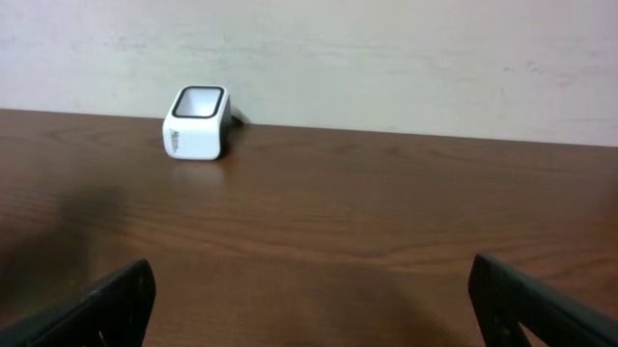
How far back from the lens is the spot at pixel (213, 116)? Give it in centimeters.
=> 46.8 cm
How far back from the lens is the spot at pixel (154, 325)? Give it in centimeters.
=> 25.6 cm
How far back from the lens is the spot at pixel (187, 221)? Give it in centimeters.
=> 36.9 cm
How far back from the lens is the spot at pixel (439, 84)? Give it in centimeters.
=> 53.0 cm
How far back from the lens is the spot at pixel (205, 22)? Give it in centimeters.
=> 52.5 cm
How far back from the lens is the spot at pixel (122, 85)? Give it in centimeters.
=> 60.0 cm
